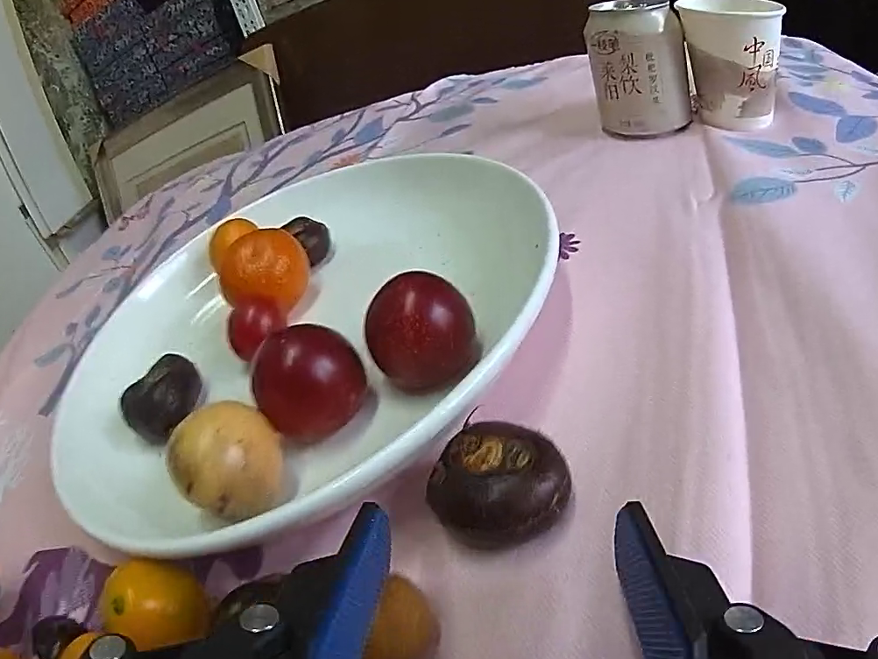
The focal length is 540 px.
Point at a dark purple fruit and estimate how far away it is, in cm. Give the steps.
Position in the image: (499, 483)
Edge pixels: (442, 454), (557, 518)
Apparent size = sqrt((557 - 442)^2 + (518 - 454)^2) = 132 px
True size: about 3.7 cm
Depth = focal length * true size / apparent size = 540 * 3.7 / 132 = 15.1 cm
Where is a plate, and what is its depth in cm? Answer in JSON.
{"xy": [474, 222], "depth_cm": 25.0}
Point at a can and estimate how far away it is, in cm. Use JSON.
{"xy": [634, 44], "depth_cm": 27.3}
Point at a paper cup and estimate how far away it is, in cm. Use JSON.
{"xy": [732, 31], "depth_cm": 24.7}
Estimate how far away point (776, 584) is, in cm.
11.7
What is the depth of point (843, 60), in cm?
35.1
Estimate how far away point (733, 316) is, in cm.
18.6
